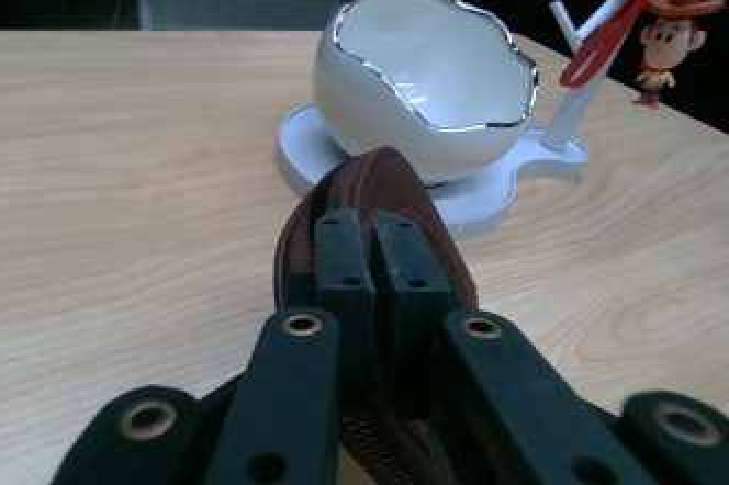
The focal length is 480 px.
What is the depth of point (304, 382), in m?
0.060
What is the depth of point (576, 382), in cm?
22.2
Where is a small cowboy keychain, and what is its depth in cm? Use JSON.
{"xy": [673, 36], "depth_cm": 30.1}
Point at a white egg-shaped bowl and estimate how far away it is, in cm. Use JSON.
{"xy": [427, 77], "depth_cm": 34.6}
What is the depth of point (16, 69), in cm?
37.5
